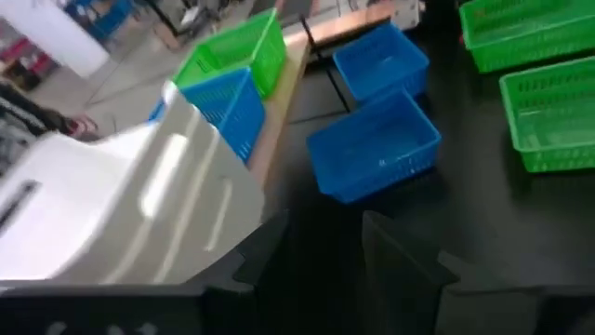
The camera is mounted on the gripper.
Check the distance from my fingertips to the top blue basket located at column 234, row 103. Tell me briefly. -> Close to 22.1 cm.
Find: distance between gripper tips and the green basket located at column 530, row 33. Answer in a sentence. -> The gap is 44.5 cm.
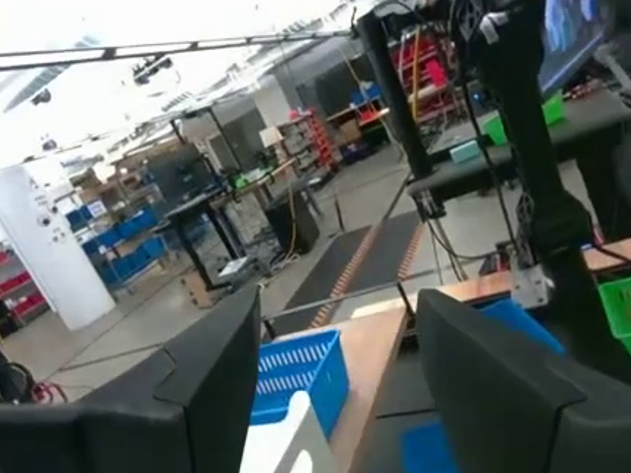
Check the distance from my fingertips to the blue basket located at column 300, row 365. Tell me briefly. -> Close to 41.4 cm.
